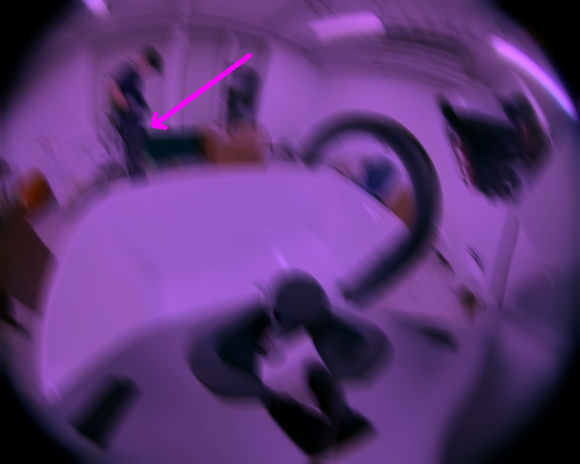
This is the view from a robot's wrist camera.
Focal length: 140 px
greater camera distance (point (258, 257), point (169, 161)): Point (169, 161)
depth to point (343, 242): 93.9 cm
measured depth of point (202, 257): 74.3 cm
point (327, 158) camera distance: 247.8 cm
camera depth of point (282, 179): 79.5 cm
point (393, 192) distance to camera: 209.7 cm
